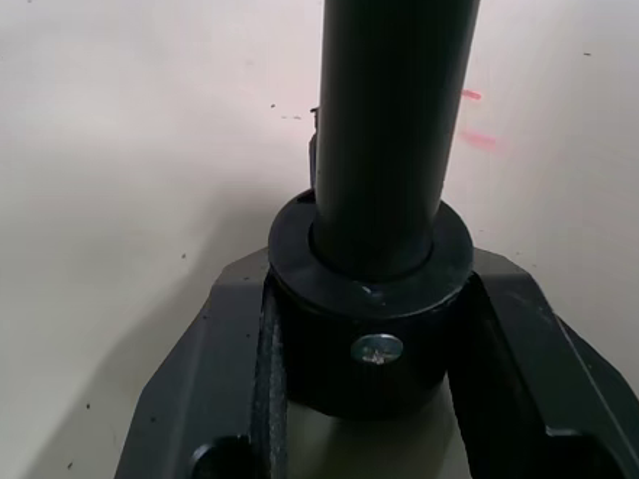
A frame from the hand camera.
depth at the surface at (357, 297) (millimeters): 72
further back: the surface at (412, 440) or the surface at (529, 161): surface at (529, 161)
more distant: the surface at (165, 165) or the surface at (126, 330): surface at (165, 165)
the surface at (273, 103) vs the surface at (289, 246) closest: surface at (289, 246)
